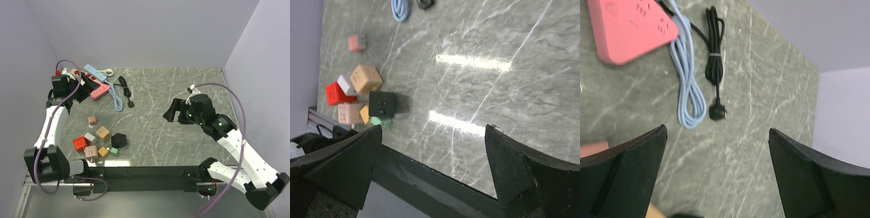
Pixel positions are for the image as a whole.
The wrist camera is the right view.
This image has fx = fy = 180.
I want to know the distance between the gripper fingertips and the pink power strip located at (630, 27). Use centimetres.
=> 21.0
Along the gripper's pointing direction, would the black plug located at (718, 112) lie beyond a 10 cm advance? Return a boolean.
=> True
